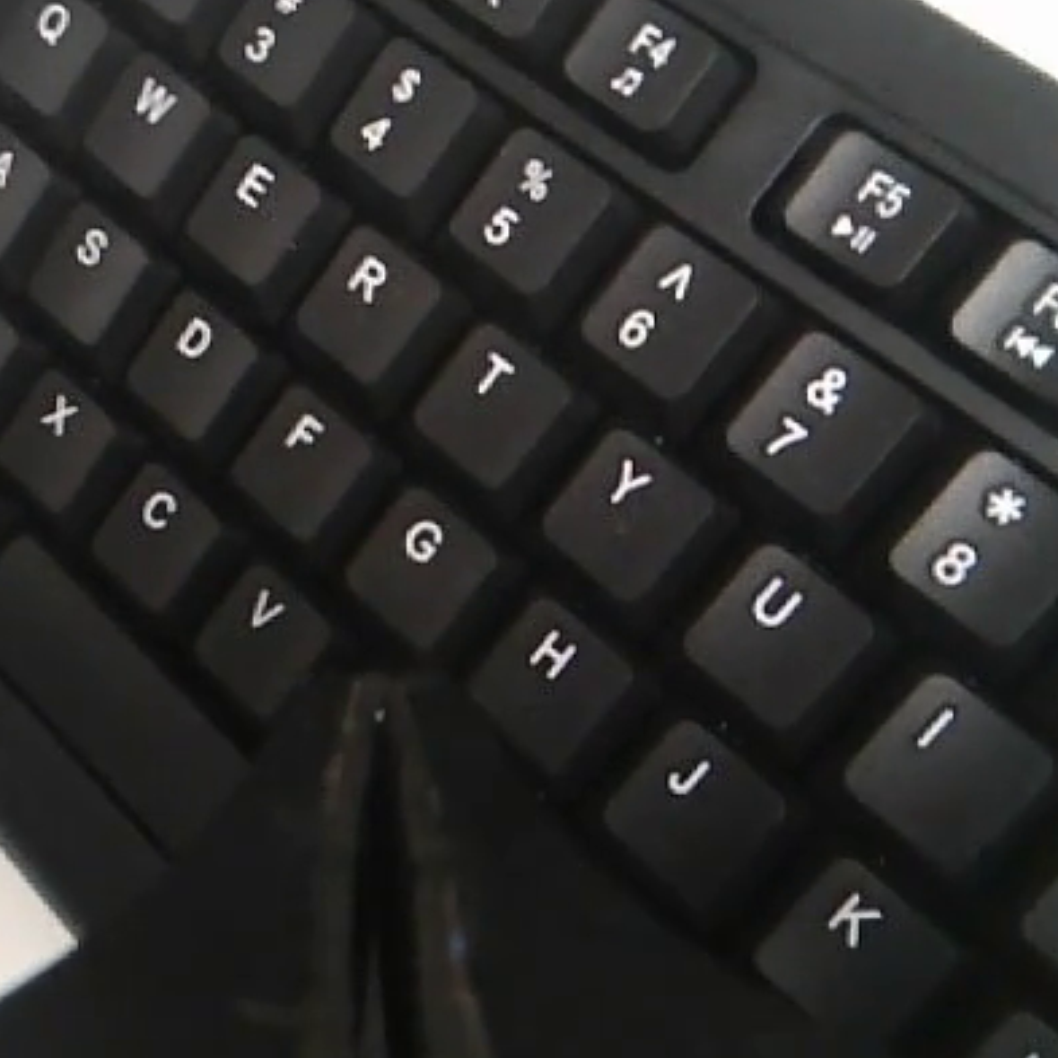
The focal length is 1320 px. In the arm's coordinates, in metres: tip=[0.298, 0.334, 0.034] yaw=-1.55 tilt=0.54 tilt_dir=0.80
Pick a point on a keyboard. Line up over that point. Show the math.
Keyboard: at (211, 292)
Where the gripper would land: (471, 781)
Offset right in the picture: about -0.036 m
Offset up in the picture: about 0.056 m
Picture right, in the arm's axes = (cos(yaw), sin(yaw)) = (cos(-1.55), sin(-1.55)) = (0.021, -1.000)
Picture up, in the arm's axes = (-sin(yaw), cos(yaw)) = (1.000, 0.021)
Move = offset right * picture right + offset up * picture up = -0.036 * (0.021, -1.000) + 0.056 * (1.000, 0.021) = (0.055, 0.037) m
Target = tip + move = (0.298, 0.334) + (0.055, 0.037) = (0.353, 0.371) m
Length of the move = sqrt(0.055^2 + 0.037^2) = 0.066 m
Lined up already (within 0.02 m)? 0.066 >= 0.02, so no
